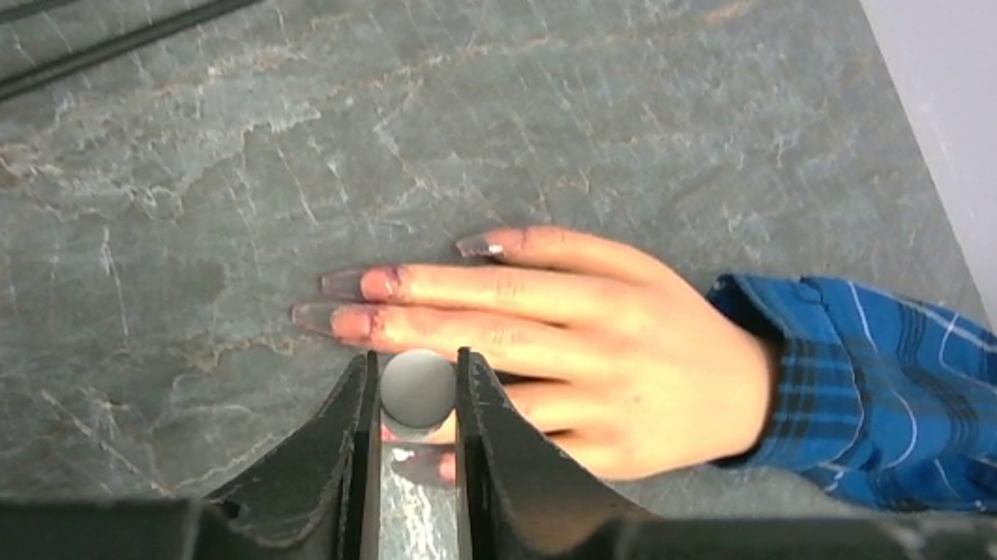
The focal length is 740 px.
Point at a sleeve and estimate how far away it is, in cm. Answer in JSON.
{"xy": [896, 405], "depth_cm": 31.6}
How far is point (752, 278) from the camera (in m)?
0.298
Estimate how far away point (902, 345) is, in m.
0.378
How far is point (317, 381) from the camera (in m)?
0.213
